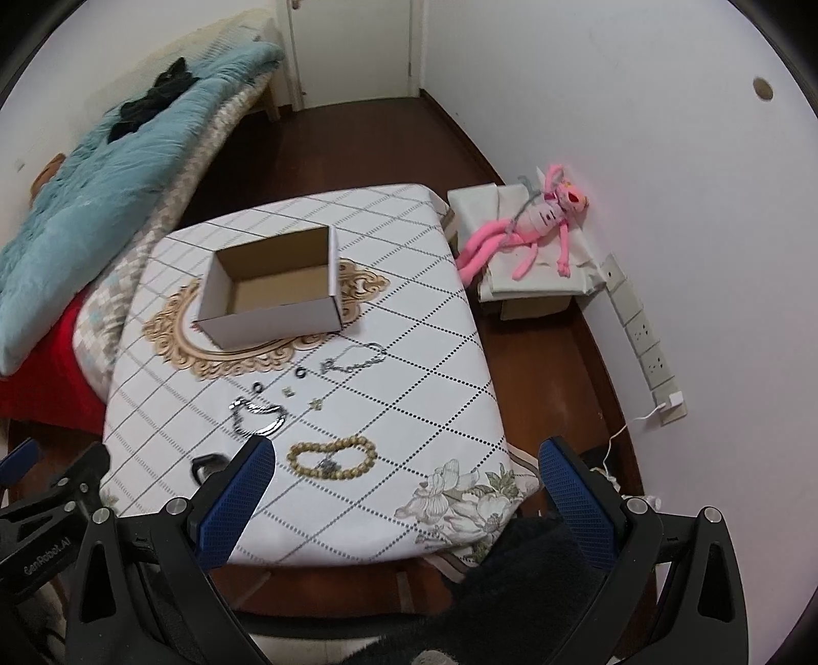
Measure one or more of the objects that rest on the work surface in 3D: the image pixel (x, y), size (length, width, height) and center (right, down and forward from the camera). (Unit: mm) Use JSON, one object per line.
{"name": "white cardboard box", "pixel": [262, 291], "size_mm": [192, 138, 69], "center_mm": [-180, -62, 383]}

